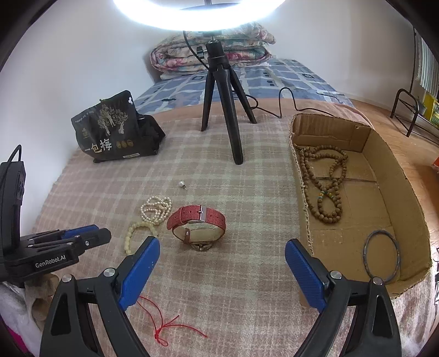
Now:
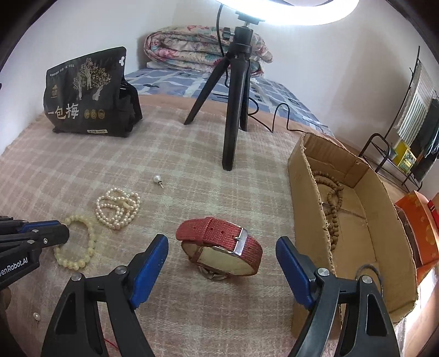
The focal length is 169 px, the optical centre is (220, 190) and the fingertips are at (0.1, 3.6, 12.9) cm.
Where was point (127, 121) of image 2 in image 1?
[152, 142]
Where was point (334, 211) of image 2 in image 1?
[336, 184]
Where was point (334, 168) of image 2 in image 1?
[335, 138]
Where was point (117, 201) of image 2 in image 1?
[155, 205]
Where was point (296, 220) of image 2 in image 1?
[296, 198]
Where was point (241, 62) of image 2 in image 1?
[222, 73]
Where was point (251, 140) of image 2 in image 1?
[258, 131]
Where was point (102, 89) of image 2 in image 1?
[124, 124]
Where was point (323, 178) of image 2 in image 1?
[326, 151]
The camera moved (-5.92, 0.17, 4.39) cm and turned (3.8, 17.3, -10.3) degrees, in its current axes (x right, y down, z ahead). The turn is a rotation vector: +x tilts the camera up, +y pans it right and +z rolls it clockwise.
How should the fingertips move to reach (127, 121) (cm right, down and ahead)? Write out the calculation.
Match in image 1: (152, 142)
Lens distortion: too large to triangulate
Estimated depth ≈ 22.6 cm
Right of the camera ≈ -15.1 cm
Down from the camera ≈ -11.2 cm
Offset = (right, down, depth) − fingertips = (-15.1, -11.2, 22.6) − (0.1, 3.6, 12.9) = (-15.2, -14.8, 9.7) cm
Would closing now pinch that exact spot? no
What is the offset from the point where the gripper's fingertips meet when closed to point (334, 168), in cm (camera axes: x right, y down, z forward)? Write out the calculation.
Match in image 1: (335, 138)
Lens distortion: too large to triangulate
Estimated depth ≈ 24.7 cm
Right of the camera ≈ 19.9 cm
Down from the camera ≈ -3.9 cm
Offset = (right, down, depth) − fingertips = (19.9, -3.9, 24.7) − (0.1, 3.6, 12.9) = (19.8, -7.5, 11.8) cm
Would closing now pinch that exact spot? no
